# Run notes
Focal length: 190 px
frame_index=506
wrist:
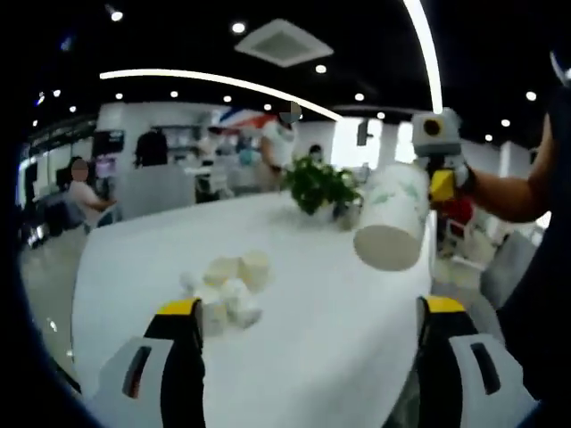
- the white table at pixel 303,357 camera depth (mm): 277
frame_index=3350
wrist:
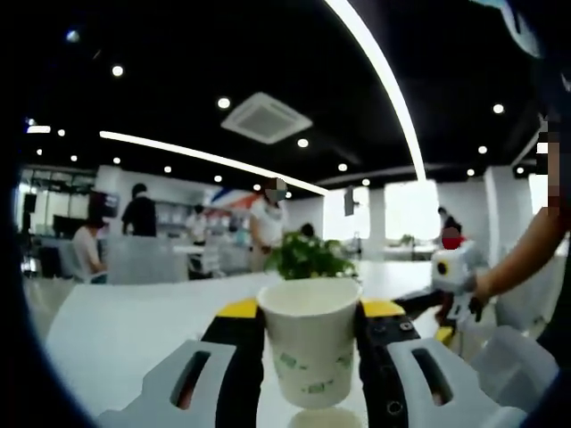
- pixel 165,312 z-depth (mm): 481
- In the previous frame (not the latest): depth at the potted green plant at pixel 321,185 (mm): 794
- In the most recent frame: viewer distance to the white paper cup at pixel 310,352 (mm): 84
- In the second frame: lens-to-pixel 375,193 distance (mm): 5657
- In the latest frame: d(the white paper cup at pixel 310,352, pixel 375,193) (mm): 6052
